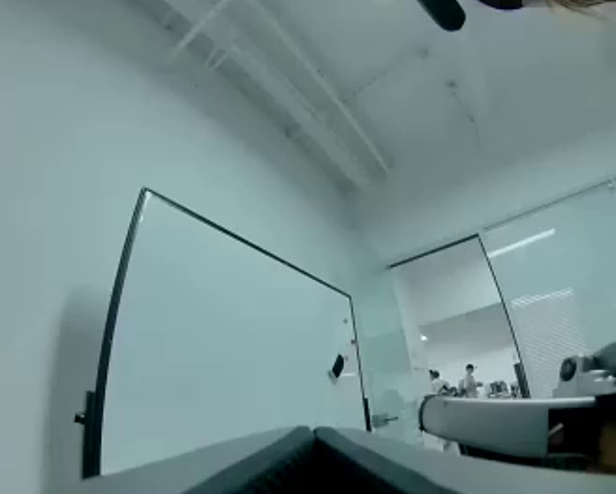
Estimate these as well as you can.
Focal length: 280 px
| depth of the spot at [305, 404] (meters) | 0.877 |
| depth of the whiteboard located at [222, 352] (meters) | 0.714 |
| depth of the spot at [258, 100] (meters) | 2.208 |
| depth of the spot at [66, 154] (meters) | 0.843 |
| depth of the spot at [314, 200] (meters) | 2.413 |
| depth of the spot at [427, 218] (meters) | 2.496 |
